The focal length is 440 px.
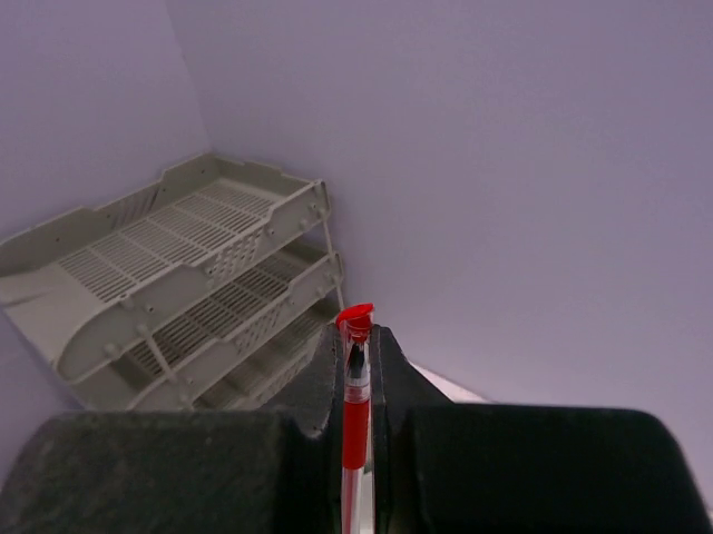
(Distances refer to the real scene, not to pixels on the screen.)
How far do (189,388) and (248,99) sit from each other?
352 mm

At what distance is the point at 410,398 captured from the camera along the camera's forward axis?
8.5 cm

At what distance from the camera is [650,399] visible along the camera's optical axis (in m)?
0.397

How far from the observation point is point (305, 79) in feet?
1.538

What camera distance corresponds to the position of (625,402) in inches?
16.37

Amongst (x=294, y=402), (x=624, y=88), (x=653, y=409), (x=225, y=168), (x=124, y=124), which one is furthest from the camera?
(x=225, y=168)

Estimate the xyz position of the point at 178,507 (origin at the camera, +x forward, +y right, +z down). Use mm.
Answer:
(30, -12, 16)

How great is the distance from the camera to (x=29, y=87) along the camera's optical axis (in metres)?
0.485

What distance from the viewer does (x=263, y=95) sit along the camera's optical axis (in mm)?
524

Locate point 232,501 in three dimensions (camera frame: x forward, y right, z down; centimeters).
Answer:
(3.0, -0.9, 1.6)

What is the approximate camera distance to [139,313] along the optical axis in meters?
0.388

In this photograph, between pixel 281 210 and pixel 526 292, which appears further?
pixel 281 210

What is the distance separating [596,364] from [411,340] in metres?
0.233

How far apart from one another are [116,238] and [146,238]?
0.145 ft

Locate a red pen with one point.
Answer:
[354, 428]

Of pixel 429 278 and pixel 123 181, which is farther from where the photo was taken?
pixel 123 181

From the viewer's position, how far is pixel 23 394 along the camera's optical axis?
0.563 metres

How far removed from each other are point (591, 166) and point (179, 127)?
531mm
